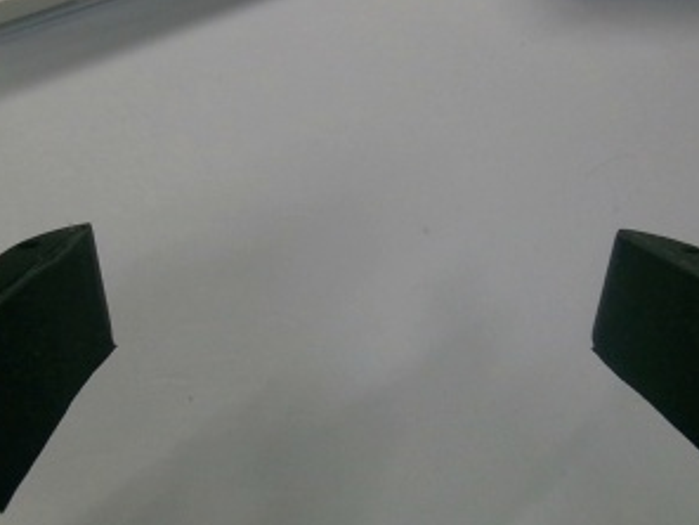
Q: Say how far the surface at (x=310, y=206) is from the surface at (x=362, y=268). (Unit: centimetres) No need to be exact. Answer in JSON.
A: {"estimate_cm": 3}
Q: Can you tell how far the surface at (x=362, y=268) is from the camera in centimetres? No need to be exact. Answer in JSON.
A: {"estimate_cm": 16}
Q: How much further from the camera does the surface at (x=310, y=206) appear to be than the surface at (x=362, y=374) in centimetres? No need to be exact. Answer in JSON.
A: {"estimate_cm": 3}
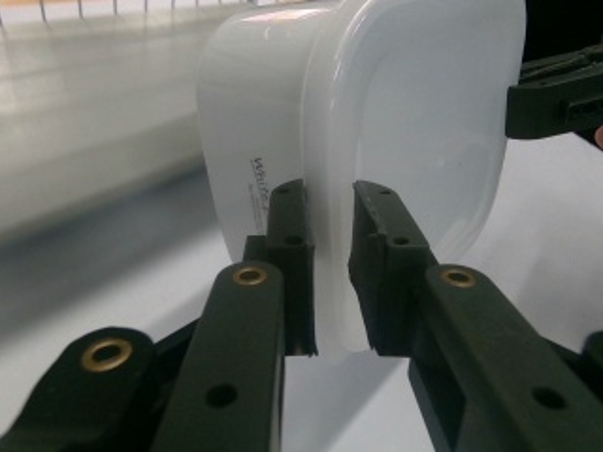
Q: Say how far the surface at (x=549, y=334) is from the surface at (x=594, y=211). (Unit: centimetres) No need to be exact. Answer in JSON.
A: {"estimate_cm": 19}
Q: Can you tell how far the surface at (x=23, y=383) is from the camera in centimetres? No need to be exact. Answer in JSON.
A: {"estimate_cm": 16}
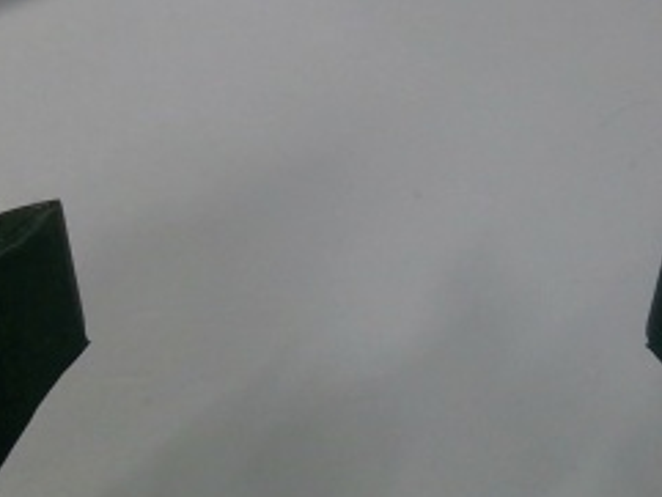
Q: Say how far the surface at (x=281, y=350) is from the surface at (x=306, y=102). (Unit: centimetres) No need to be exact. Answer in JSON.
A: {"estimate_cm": 8}
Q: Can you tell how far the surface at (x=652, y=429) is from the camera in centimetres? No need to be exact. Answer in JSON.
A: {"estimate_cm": 14}
